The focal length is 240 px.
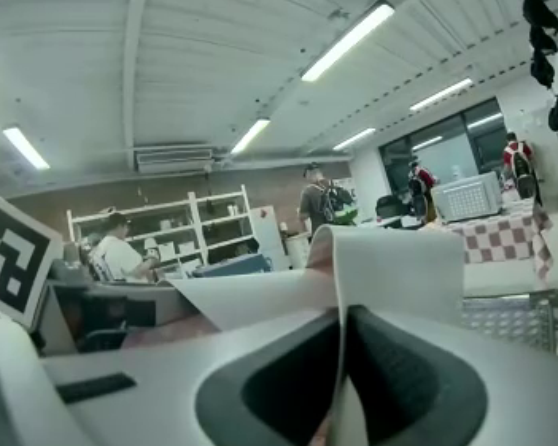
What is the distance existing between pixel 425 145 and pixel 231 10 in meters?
5.102

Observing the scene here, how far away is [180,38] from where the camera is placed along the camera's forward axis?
1865 millimetres

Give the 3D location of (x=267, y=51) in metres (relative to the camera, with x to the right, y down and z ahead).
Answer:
(-0.213, -1.826, 2.245)

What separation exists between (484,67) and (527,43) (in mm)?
929

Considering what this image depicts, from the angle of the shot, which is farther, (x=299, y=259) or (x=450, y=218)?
(x=299, y=259)

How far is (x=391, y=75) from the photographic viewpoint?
3.020m

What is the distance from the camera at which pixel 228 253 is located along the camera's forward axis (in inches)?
181.24

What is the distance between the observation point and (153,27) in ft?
5.435

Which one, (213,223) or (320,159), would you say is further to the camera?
(320,159)

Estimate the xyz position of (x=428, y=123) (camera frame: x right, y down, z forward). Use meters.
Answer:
(3.431, -2.339, 4.541)

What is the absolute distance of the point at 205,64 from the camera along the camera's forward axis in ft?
7.536

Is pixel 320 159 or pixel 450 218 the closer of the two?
pixel 450 218

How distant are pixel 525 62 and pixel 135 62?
6.413m

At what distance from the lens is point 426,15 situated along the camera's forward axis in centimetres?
170.0

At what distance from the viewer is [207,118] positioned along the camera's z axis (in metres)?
3.513

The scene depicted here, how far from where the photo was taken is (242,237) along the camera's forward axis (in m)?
4.762

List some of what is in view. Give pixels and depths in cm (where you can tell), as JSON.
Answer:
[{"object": "tablecloth", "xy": [387, 269]}, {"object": "bench", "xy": [525, 326], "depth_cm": 37.9}]

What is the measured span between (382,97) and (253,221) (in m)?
3.441
